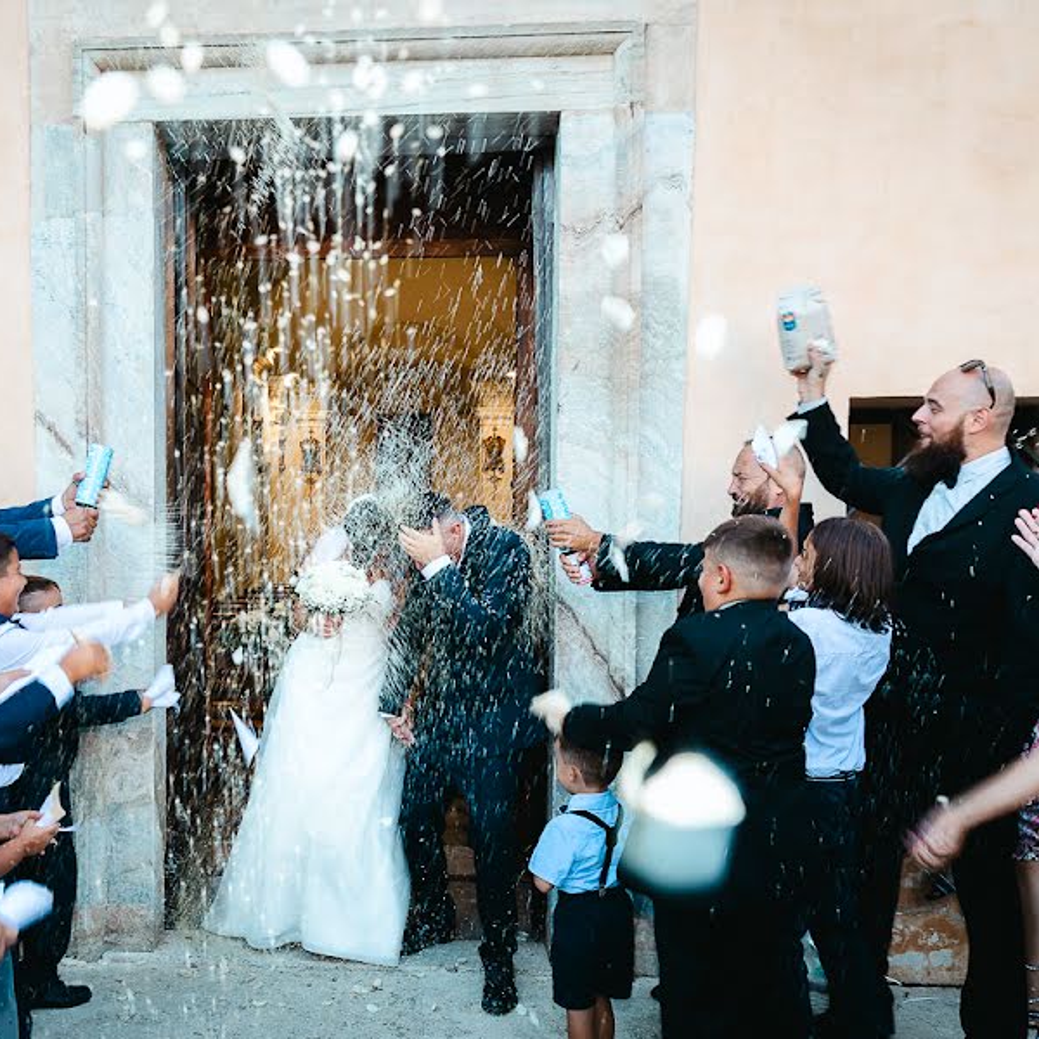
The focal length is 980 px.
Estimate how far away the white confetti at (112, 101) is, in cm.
422.7
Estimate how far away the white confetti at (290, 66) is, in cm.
416.0
